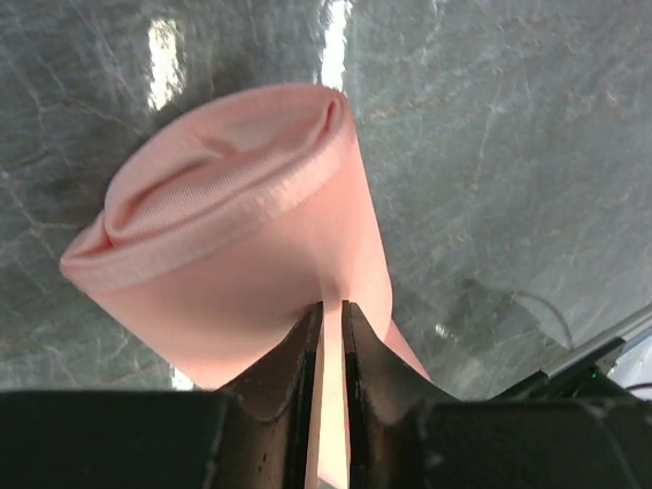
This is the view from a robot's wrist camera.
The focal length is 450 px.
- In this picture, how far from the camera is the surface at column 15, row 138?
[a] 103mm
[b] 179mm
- [a]
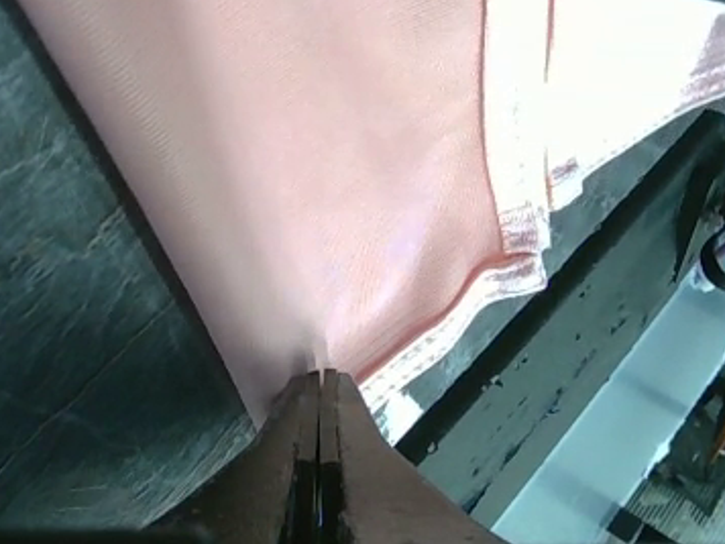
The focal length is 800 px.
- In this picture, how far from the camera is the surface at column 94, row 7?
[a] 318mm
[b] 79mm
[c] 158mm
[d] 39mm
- [b]
